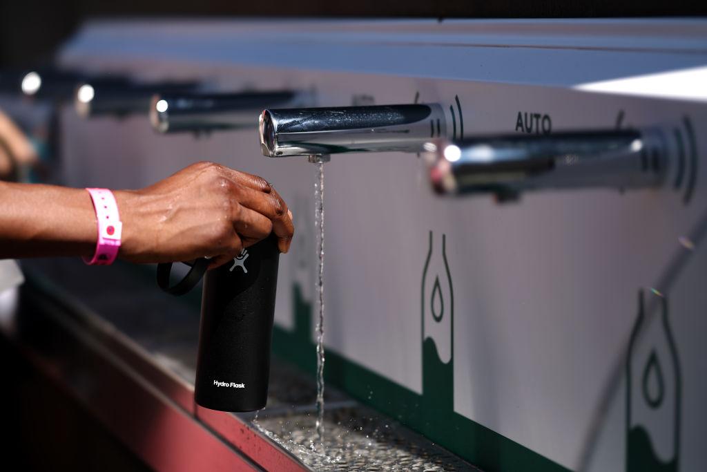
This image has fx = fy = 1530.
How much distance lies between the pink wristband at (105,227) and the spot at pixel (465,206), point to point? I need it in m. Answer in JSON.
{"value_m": 0.36}

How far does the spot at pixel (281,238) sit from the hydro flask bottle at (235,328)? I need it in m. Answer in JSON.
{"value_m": 0.10}

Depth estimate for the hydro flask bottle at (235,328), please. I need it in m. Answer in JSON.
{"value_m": 1.55}

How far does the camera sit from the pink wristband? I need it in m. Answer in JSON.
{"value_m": 1.45}

